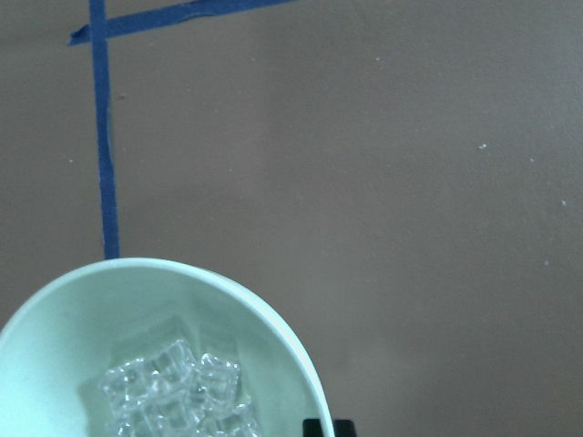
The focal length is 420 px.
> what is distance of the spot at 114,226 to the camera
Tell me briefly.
The spot at 114,226 has a depth from the camera of 0.23 m.
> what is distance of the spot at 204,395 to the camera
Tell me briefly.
The spot at 204,395 has a depth from the camera of 0.19 m.
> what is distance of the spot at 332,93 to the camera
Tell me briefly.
The spot at 332,93 has a depth from the camera of 0.20 m.
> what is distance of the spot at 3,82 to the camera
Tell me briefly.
The spot at 3,82 has a depth from the camera of 0.24 m.
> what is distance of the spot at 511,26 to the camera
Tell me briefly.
The spot at 511,26 has a depth from the camera of 0.18 m.
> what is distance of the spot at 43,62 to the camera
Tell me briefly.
The spot at 43,62 has a depth from the camera of 0.24 m.
